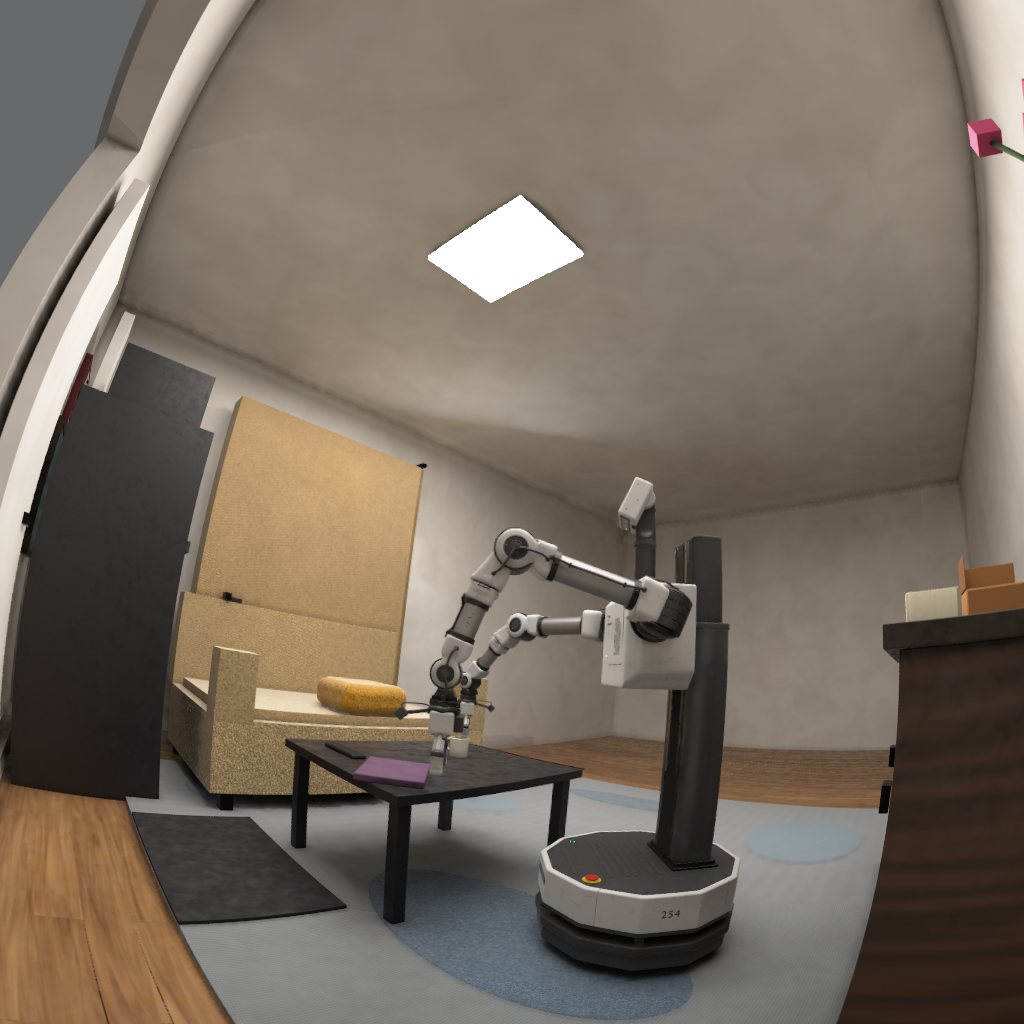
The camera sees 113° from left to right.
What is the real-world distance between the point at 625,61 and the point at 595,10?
22.2 cm

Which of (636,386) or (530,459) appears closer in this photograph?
(636,386)

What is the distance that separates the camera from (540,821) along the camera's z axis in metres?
2.256

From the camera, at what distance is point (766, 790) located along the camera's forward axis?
2865mm

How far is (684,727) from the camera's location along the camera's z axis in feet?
4.069

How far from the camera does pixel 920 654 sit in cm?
45.3

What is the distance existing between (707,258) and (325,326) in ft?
7.260

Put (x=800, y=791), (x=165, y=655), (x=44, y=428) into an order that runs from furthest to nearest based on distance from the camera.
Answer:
(x=800, y=791) > (x=165, y=655) > (x=44, y=428)

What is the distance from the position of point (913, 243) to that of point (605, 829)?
10.328 ft

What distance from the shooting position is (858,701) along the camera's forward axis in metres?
4.136

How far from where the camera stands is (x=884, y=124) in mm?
1192

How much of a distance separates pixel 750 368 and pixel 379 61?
2648 mm

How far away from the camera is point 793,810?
2261mm

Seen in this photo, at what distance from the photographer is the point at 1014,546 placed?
2041mm

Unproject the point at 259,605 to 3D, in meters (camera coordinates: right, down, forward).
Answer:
(-1.555, 0.576, 2.914)

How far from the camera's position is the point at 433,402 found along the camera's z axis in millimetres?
3816

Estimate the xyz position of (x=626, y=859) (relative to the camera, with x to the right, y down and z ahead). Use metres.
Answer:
(0.314, 0.952, 1.183)

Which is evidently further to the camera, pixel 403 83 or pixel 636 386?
pixel 636 386

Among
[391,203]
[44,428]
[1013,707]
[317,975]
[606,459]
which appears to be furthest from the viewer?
[606,459]

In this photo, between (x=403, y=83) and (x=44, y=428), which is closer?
(x=44, y=428)

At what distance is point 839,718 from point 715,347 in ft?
12.946

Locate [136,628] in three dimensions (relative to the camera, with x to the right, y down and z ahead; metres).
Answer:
(-1.488, 0.461, 1.654)

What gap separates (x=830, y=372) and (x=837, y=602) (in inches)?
112.79
